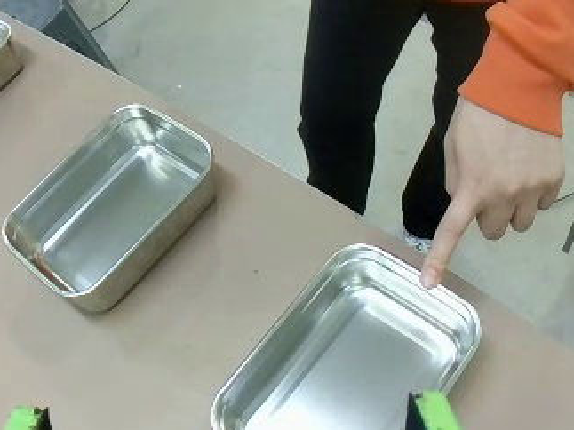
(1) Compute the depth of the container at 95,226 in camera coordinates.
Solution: 613 mm or so.
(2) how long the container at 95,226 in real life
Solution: 193 mm.
